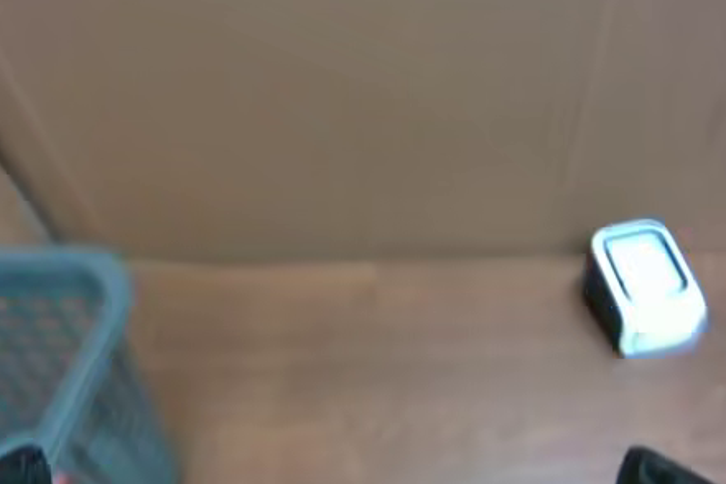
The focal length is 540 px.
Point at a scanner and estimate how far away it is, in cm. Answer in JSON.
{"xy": [646, 287], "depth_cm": 59.2}
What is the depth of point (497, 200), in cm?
66.7
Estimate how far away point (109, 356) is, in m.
0.342
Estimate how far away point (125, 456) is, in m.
0.404
